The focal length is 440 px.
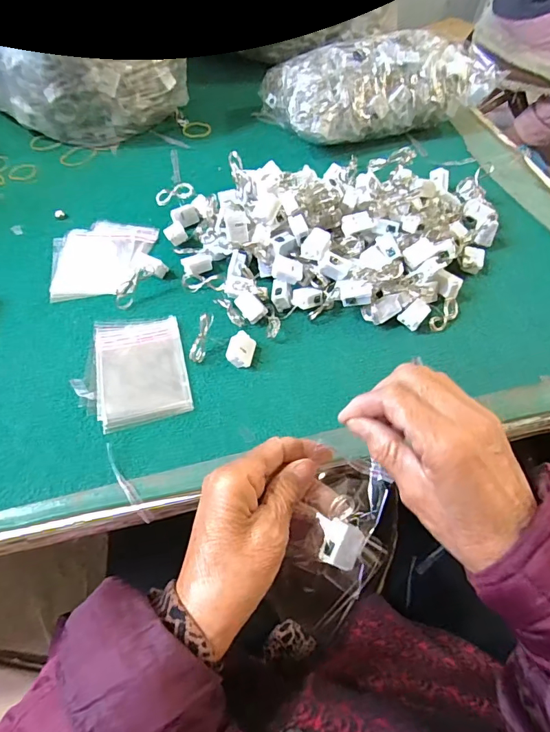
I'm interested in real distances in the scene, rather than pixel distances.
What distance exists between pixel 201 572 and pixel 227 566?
0.015 m

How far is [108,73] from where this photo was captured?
51.0 centimetres

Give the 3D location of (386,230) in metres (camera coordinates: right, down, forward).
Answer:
(0.107, -0.130, 0.420)

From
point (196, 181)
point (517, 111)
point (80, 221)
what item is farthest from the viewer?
point (517, 111)

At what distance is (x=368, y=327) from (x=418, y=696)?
29.1cm

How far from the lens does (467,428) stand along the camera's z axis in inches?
8.99

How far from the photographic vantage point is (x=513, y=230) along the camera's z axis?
47.5cm

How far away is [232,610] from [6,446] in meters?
0.217

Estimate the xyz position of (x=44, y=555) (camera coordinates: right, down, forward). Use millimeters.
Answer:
(-403, 331, 768)

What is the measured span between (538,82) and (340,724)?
1595mm

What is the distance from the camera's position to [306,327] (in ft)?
1.309

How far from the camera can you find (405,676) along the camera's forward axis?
326mm

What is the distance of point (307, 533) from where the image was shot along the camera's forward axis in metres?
0.285

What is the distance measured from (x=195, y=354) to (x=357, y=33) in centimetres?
57.6

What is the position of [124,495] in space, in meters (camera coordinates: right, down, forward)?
(-0.106, 0.091, 0.309)

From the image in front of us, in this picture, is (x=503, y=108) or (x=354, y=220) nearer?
(x=354, y=220)

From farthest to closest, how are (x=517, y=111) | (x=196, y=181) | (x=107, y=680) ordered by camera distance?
(x=517, y=111), (x=196, y=181), (x=107, y=680)

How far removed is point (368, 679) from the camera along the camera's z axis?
1.066 ft

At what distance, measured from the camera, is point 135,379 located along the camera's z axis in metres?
0.363

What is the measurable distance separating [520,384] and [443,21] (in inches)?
85.19

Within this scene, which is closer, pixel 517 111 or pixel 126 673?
pixel 126 673

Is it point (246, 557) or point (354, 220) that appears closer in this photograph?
point (246, 557)

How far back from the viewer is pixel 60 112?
527 millimetres
